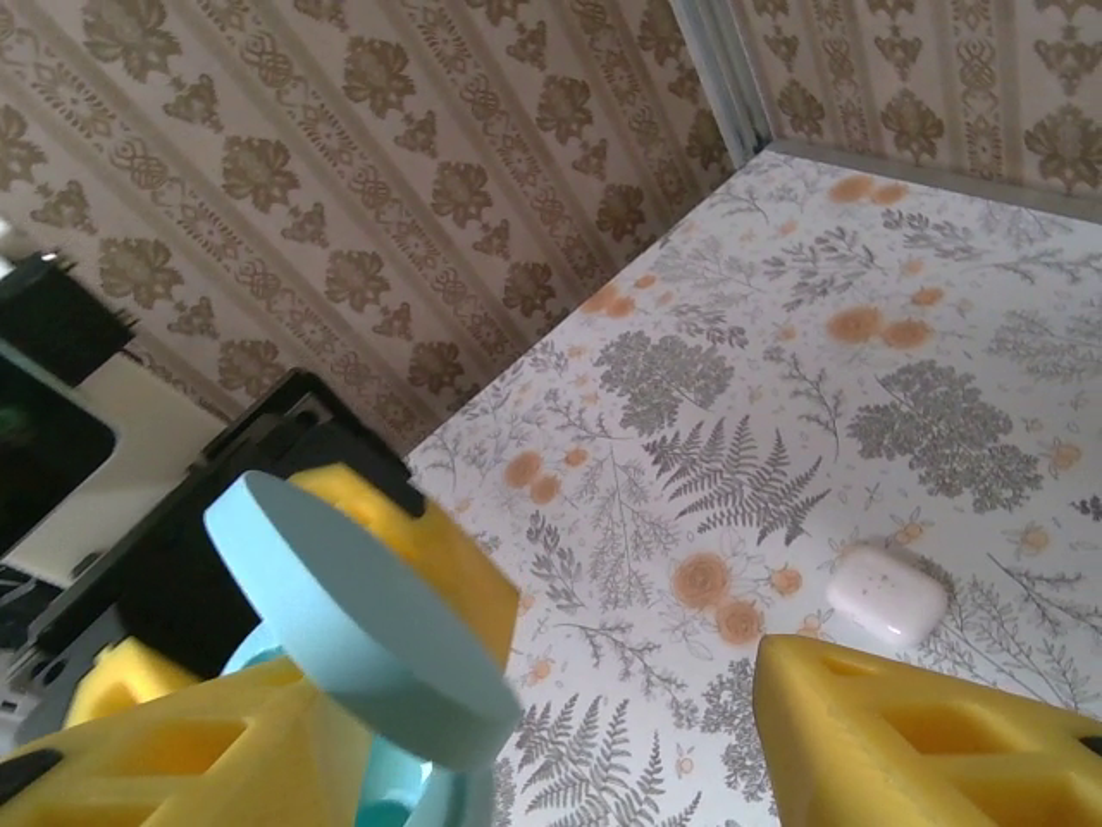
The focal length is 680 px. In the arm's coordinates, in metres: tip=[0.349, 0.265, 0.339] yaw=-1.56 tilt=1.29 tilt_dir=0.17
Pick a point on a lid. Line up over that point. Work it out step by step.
Lid: at (362, 621)
Going straight down, the gripper lands: below the picture
Offset right in the picture ≈ -0.012 m
Offset up in the picture ≈ -0.003 m
Picture right, in the arm's axes = (cos(yaw), sin(yaw)) = (cos(-1.56), sin(-1.56)) = (0.011, -1.000)
Picture up, in the arm's axes = (-sin(yaw), cos(yaw)) = (1.000, 0.011)
Move = offset right × picture right + offset up × picture up = -0.012 × (0.011, -1.000) + (-0.003) × (1.000, 0.011) = (-0.003, 0.012) m
Goal = tip + move = (0.349, 0.265) + (-0.003, 0.012) = (0.346, 0.277) m
Distance to move = √((-0.003)² + 0.012²) = 0.012 m
Lined up before moving (within 0.02 m)? 0.012 < 0.02, so yes
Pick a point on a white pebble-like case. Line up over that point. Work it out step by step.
White pebble-like case: at (887, 595)
Going straight down, the gripper lands: below the picture
Offset right in the picture ≈ 0.049 m
Offset up in the picture ≈ 0.154 m
Picture right, in the arm's axes = (cos(yaw), sin(yaw)) = (cos(-1.56), sin(-1.56)) = (0.011, -1.000)
Picture up, in the arm's axes = (-sin(yaw), cos(yaw)) = (1.000, 0.011)
Move = offset right × picture right + offset up × picture up = 0.049 × (0.011, -1.000) + 0.154 × (1.000, 0.011) = (0.155, -0.047) m
Goal = tip + move = (0.349, 0.265) + (0.155, -0.047) = (0.504, 0.218) m
Distance to move = √(0.155² + (-0.047)²) = 0.162 m
Lined up before moving (within 0.02 m)? 0.162 ≥ 0.02, so no
